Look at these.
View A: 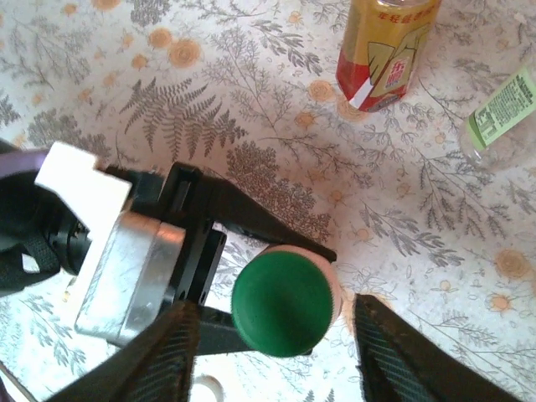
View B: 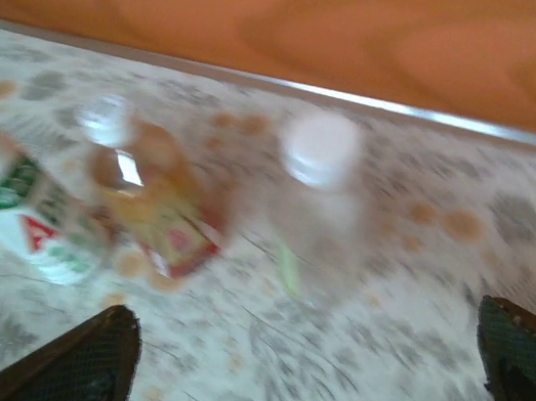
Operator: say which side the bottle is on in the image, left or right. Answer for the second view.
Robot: left
